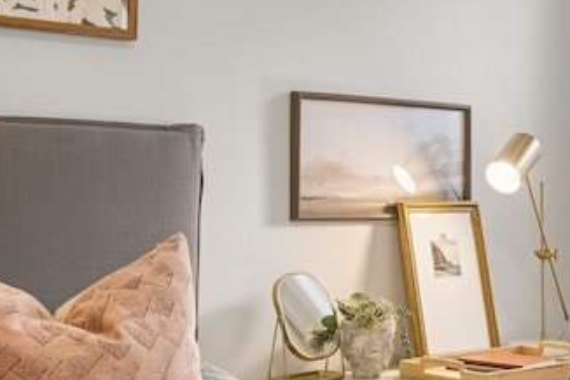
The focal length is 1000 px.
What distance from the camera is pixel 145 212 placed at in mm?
2337

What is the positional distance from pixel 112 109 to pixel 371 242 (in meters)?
0.89

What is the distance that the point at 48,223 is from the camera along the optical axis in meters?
2.20

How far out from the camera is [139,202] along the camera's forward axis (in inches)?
91.8

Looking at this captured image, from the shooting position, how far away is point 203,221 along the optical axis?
263 cm

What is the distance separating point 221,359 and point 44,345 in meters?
1.10

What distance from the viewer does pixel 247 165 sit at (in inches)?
107

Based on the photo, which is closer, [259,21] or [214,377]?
[214,377]

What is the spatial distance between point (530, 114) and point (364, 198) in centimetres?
81

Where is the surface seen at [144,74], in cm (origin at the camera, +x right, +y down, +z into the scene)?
(-35, -29, 254)

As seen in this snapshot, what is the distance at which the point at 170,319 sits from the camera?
1.73m

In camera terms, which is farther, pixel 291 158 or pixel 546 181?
pixel 546 181

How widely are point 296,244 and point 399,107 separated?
548mm

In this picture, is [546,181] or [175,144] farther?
[546,181]

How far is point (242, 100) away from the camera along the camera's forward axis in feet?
8.87

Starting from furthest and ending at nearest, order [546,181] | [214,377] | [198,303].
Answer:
[546,181]
[198,303]
[214,377]

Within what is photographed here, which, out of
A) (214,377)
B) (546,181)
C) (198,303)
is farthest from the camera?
(546,181)

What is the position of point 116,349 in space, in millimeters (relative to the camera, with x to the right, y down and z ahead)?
(-266, 252, 1606)

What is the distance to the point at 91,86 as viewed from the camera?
2458 millimetres

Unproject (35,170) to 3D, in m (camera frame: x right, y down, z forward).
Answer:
(-0.53, -0.04, 2.20)

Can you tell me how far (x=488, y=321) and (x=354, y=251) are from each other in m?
0.52

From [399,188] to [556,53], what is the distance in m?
0.90

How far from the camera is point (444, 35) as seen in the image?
316 centimetres
